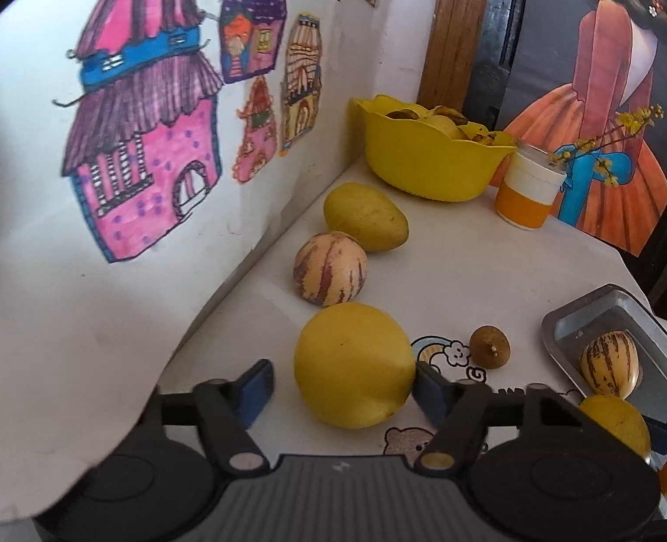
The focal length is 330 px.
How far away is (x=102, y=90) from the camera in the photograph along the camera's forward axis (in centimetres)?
7.3

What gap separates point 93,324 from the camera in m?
0.10

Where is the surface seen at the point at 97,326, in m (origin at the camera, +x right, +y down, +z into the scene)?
(-0.090, 0.020, 0.098)

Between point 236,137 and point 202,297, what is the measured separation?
0.09 meters

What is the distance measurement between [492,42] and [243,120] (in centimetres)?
68.3

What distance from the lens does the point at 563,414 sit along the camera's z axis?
0.07 meters

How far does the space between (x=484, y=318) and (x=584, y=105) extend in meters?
0.70

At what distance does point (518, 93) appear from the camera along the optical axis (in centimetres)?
56.7

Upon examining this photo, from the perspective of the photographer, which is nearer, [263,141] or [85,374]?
[85,374]

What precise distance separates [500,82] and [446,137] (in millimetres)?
469

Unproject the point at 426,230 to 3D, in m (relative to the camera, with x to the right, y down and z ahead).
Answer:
(0.097, -0.043, 0.330)

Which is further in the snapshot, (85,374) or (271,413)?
(271,413)

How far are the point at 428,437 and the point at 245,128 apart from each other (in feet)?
0.62

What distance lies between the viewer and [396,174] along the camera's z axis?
37.0 cm

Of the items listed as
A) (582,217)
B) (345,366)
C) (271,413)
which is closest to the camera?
(345,366)

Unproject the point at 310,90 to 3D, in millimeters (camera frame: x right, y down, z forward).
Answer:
(-19, -144, 231)

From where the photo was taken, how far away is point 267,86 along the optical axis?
163mm

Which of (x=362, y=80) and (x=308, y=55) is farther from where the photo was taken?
(x=362, y=80)

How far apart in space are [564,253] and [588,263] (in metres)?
0.05

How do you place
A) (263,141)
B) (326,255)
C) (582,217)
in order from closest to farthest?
1. (263,141)
2. (326,255)
3. (582,217)

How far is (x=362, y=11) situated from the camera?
0.931 ft

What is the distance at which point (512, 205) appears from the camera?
37.9cm

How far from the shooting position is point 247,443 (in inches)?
2.56
